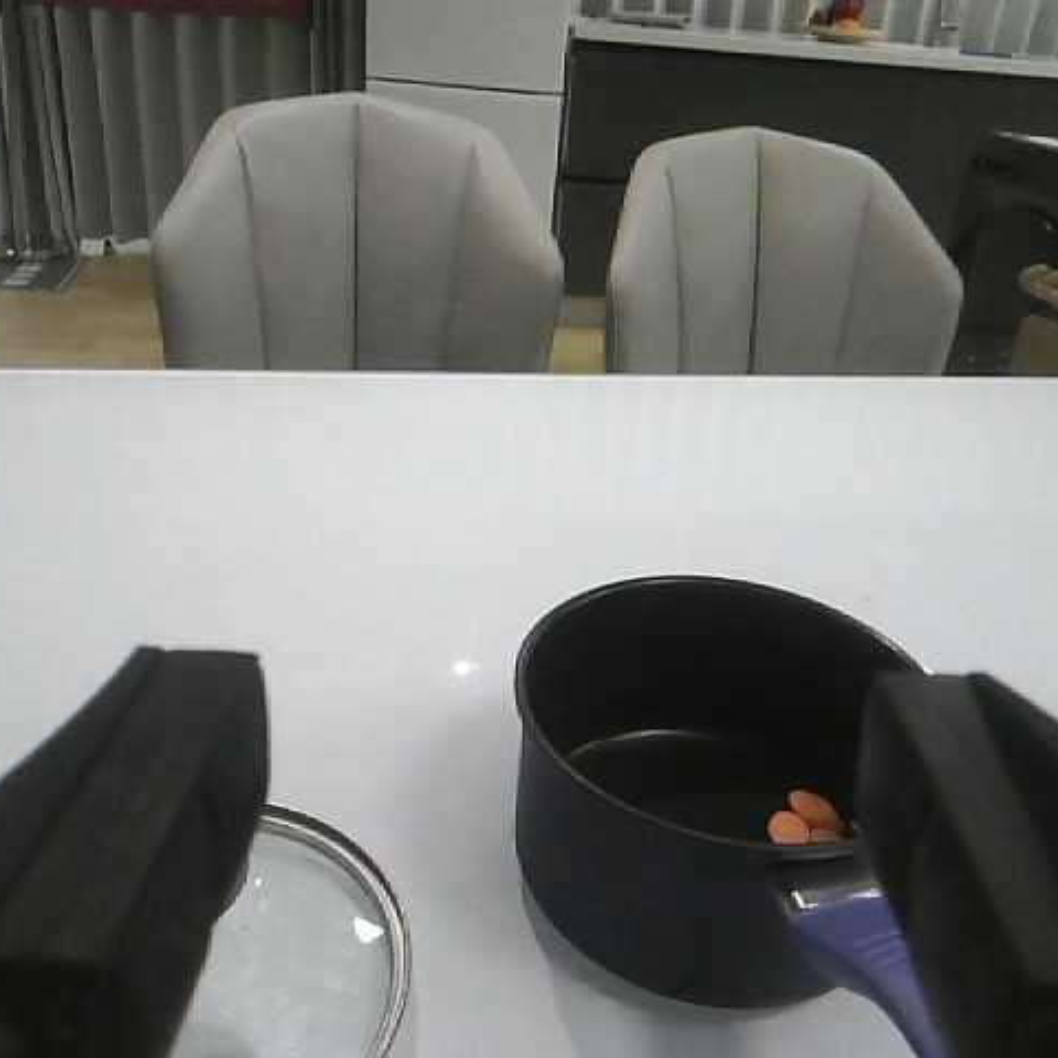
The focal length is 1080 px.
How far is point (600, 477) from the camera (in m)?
0.79
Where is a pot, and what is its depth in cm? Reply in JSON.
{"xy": [682, 699], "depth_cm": 51.2}
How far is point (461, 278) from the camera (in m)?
1.35
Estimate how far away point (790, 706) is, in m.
0.49
